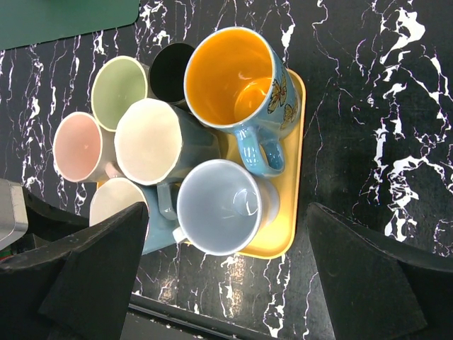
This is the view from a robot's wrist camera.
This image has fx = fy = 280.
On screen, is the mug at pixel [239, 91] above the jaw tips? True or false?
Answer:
true
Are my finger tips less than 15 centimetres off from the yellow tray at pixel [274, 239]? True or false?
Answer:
false
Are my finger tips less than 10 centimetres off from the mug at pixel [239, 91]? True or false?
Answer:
false
